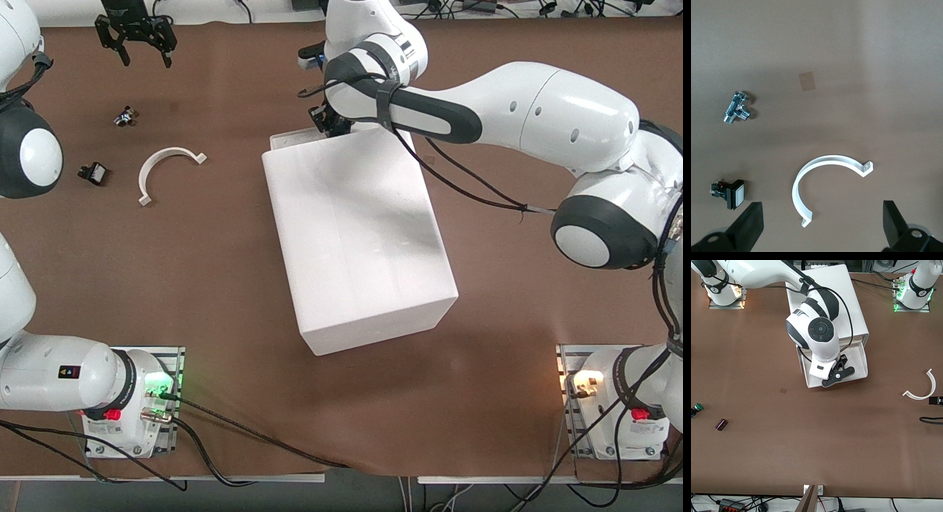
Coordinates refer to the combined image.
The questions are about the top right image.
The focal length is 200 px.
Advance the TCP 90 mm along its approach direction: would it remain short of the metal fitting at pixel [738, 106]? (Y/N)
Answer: Y
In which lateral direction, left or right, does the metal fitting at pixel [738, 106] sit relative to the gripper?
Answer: left
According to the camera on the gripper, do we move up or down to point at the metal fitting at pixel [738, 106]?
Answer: up
